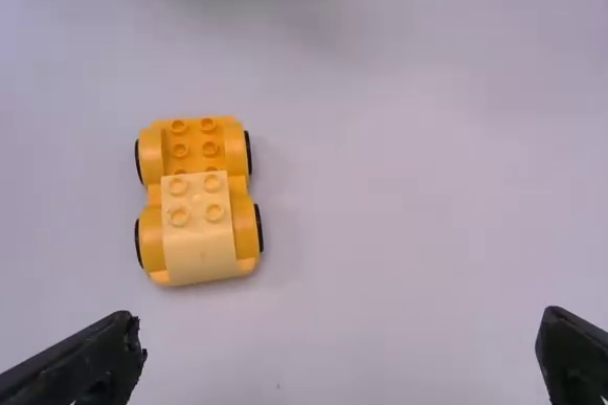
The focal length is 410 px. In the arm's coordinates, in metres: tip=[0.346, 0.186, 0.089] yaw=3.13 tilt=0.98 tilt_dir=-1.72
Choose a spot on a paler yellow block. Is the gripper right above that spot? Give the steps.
Paler yellow block: pixel (196, 242)
Going straight down, the gripper lands at: (290, 377)
Error right in the image ≈ -0.050 m
Error up in the image ≈ 0.053 m
Image right, in the arm's axes = (cos(yaw), sin(yaw)) = (cos(3.13), sin(3.13)) = (-1.000, 0.012)
Image up, in the arm's axes = (-sin(yaw), cos(yaw)) = (-0.012, -1.000)
Move = error right * image right + error up * image up = -0.050 * (-1.000, 0.012) + 0.053 * (-0.012, -1.000) = (0.049, -0.054) m
Goal = tip + move = (0.346, 0.186) + (0.049, -0.054) = (0.395, 0.132) m
Distance to move = sqrt(0.049^2 + (-0.054)^2) = 0.073 m
Lined up (within 0.02 m)? 0.073 >= 0.02, so no
